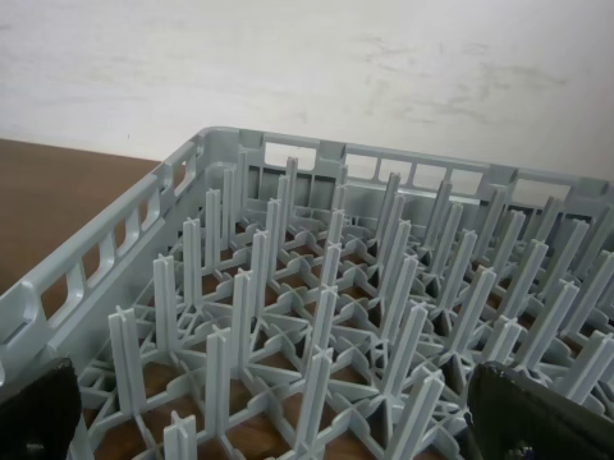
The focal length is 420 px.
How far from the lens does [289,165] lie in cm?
48.1

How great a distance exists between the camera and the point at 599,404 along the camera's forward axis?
30.4 cm

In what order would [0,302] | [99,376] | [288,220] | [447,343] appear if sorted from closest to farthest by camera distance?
1. [0,302]
2. [99,376]
3. [447,343]
4. [288,220]

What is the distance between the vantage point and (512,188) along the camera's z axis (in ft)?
1.61

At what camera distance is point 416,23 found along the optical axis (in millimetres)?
521

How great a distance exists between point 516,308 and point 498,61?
1.078 feet

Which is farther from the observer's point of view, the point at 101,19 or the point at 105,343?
the point at 101,19

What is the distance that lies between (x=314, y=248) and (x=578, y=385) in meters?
0.25

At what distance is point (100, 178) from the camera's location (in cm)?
55.9

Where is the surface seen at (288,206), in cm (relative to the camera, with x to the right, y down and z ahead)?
(-2.2, -2.7, 46.8)

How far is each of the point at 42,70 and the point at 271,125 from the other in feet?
1.17

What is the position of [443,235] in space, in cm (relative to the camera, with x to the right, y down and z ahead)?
(14.1, 0.6, 44.6)

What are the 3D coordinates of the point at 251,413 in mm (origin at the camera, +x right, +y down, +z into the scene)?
(-36, 119, 266)

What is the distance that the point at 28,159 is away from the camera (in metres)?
0.59

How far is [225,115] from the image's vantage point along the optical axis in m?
0.60

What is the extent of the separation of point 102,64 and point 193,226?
41.1 cm

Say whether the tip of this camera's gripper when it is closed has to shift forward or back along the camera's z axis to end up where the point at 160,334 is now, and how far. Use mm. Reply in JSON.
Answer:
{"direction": "forward", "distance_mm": 195}

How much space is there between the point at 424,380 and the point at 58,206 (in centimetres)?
46.1

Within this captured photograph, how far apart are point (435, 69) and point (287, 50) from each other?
19.3 cm

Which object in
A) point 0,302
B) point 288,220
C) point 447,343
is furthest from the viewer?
point 288,220

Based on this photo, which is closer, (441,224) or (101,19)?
(441,224)

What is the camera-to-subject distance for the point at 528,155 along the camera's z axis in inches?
22.96

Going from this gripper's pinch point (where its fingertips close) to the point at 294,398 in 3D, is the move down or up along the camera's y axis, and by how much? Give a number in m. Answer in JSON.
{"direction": "down", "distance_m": 0.081}

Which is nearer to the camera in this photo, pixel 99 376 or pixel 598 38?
pixel 99 376

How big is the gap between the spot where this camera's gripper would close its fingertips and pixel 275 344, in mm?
226

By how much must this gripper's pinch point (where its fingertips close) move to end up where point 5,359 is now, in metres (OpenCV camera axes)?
(-0.147, 0.032, 0.106)

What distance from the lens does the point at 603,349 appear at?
0.25m
